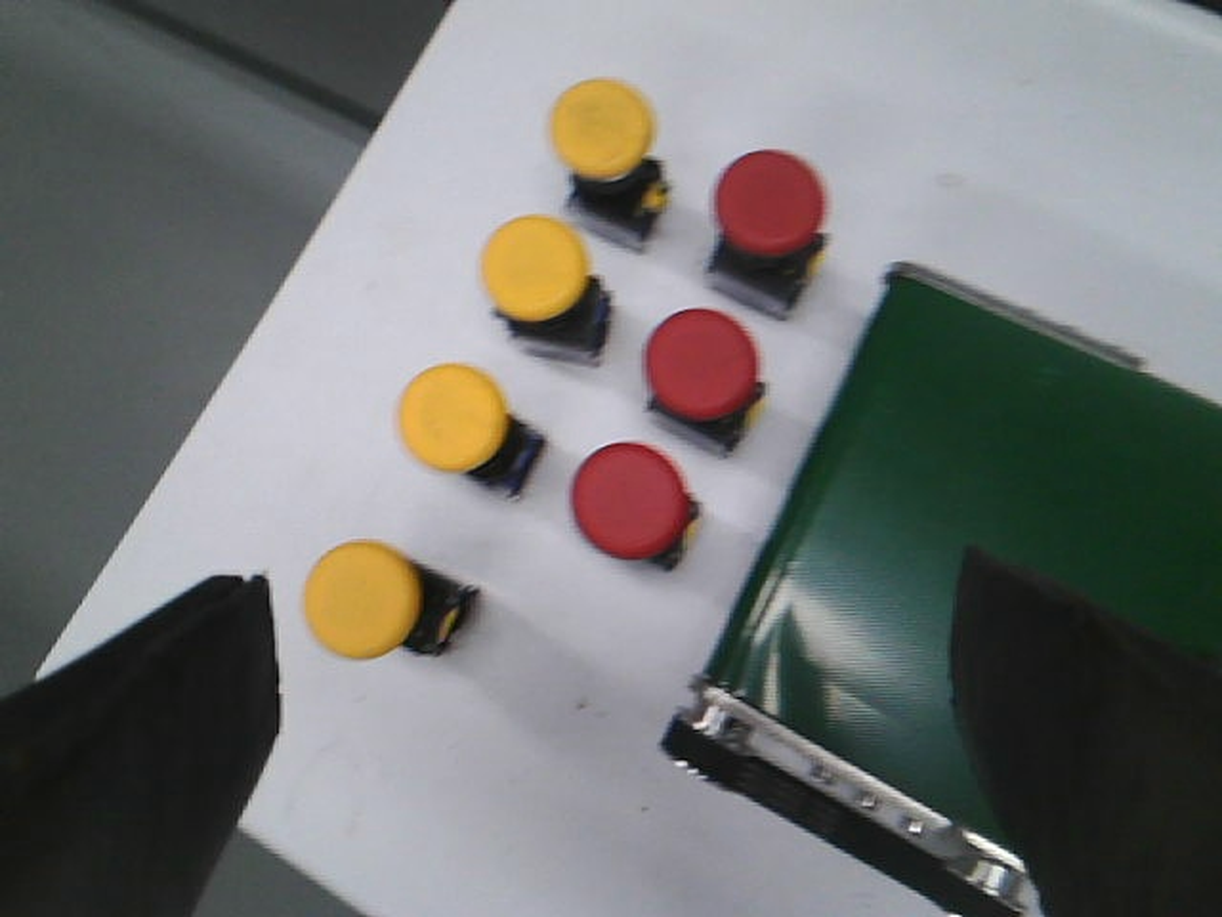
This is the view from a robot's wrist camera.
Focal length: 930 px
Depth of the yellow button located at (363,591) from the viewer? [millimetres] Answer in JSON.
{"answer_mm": 298}
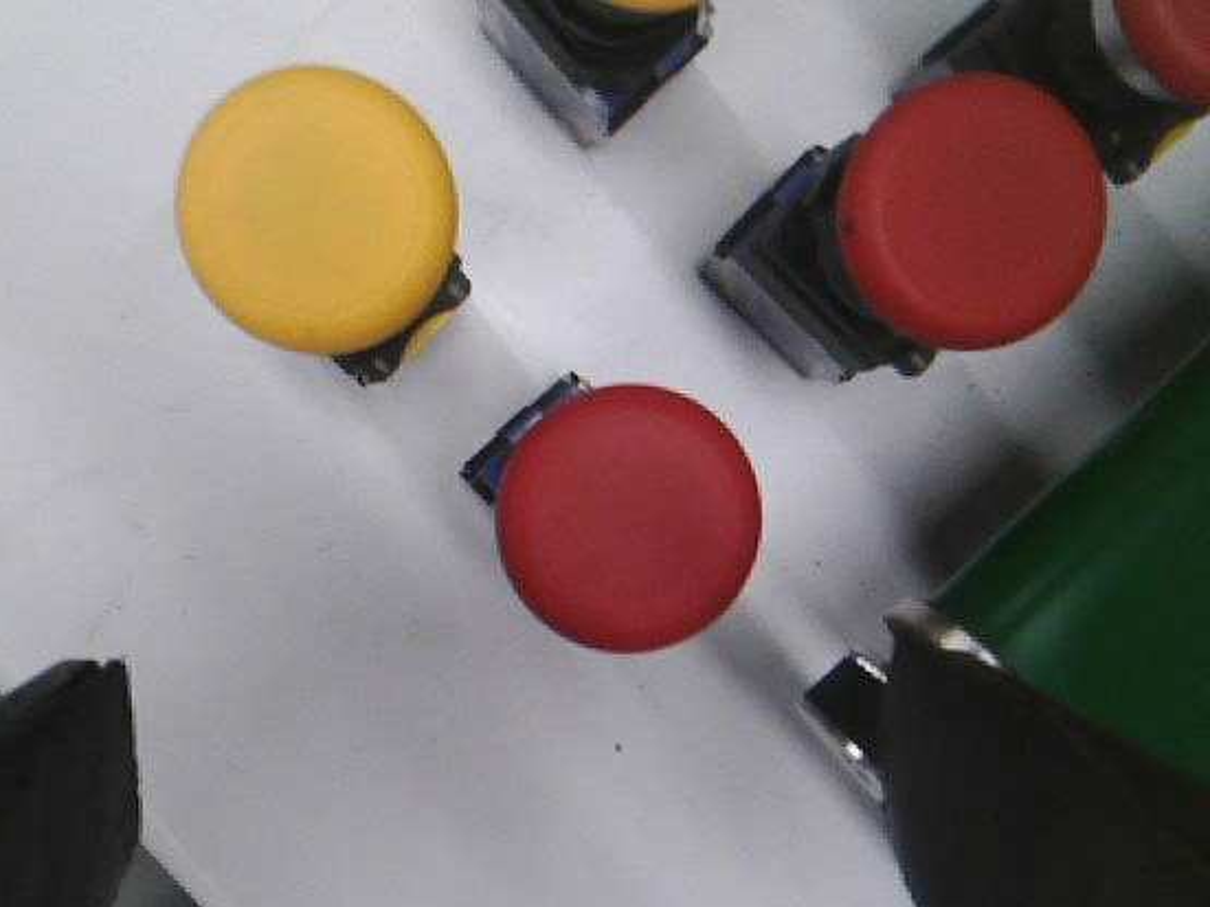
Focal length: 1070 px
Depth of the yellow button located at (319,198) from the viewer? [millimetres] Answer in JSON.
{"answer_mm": 145}
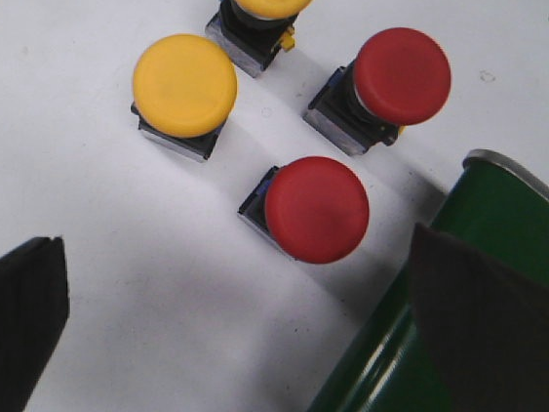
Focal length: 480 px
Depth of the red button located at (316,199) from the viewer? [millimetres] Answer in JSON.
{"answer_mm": 172}
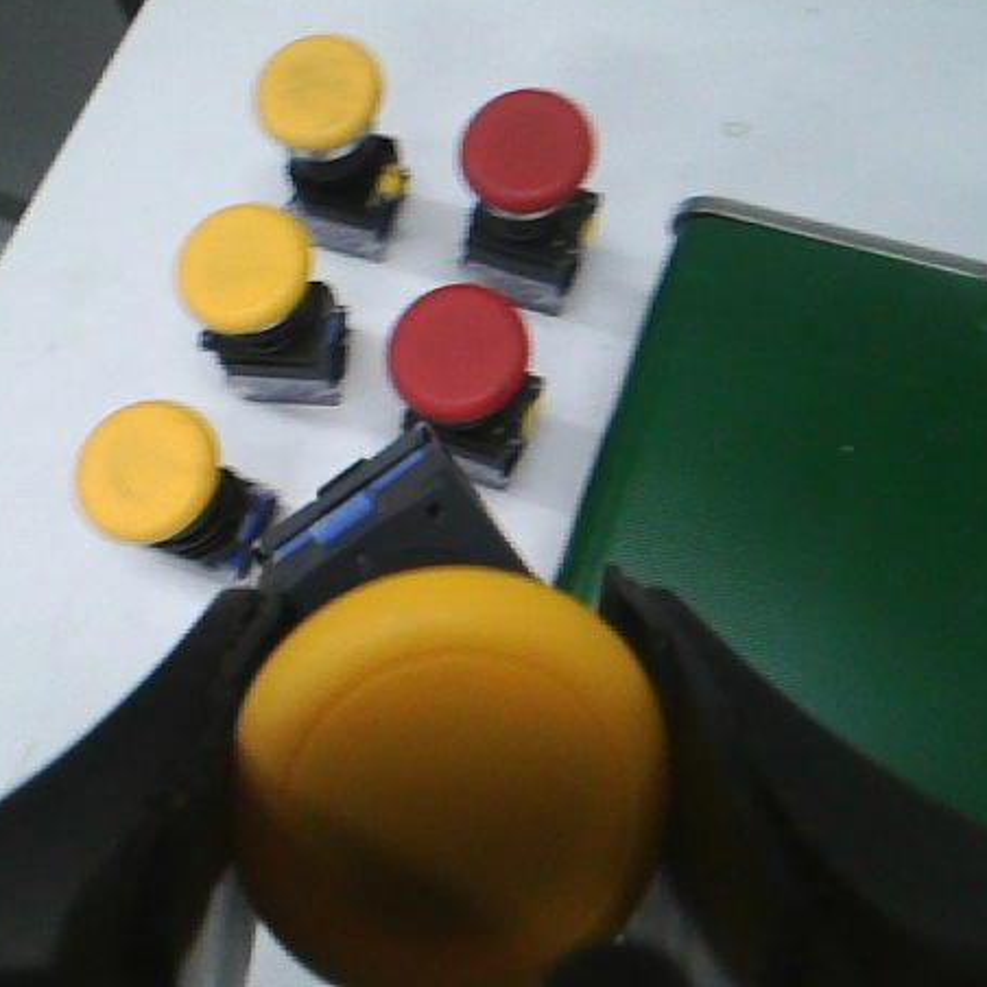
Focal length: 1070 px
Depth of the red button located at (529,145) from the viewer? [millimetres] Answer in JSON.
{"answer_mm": 296}
